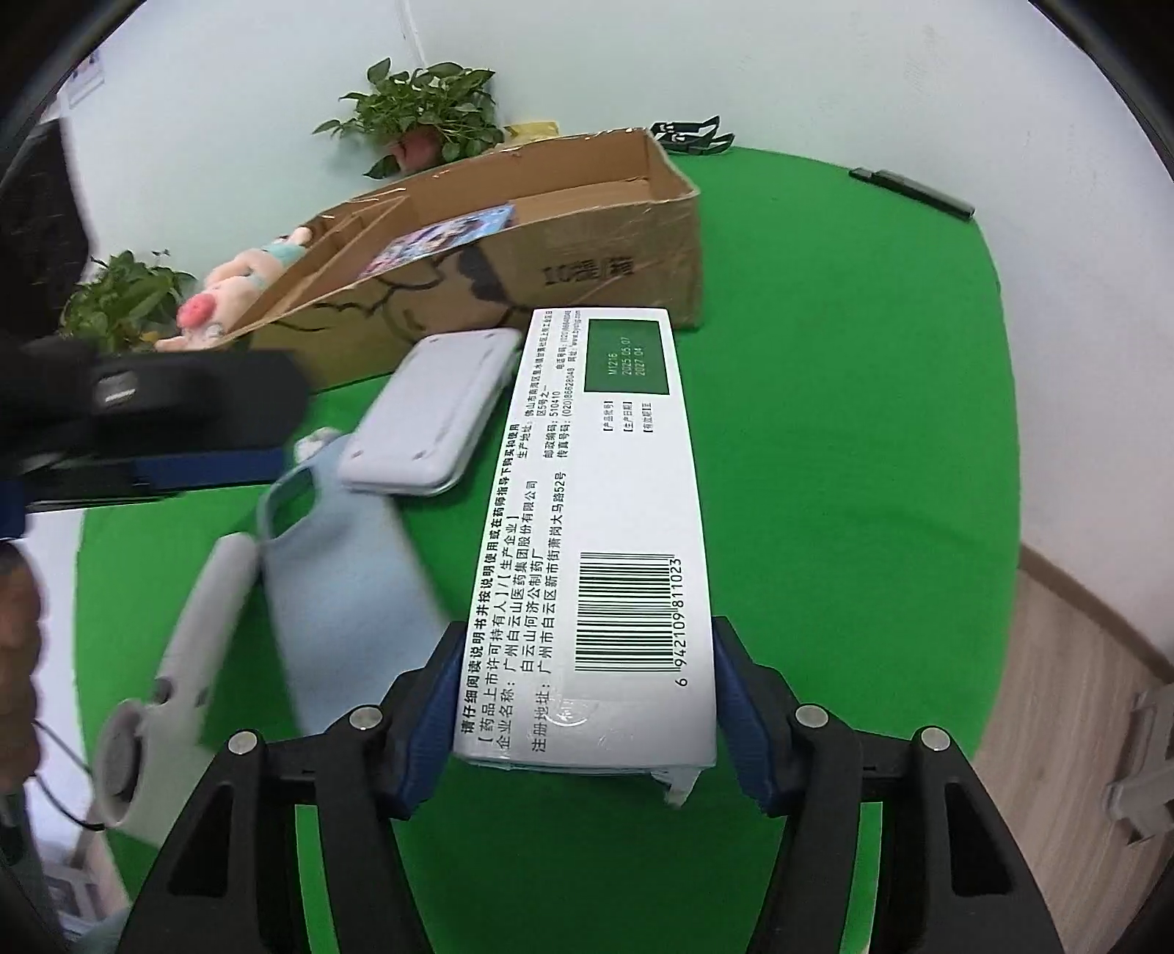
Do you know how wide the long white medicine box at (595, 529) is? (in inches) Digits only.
2.5
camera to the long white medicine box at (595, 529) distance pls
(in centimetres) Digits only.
12.7
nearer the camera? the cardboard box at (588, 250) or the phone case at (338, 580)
phone case
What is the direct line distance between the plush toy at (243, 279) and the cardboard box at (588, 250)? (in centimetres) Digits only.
31.7
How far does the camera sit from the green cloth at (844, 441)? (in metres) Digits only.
0.190
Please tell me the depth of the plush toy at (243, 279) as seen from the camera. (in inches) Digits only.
10.7
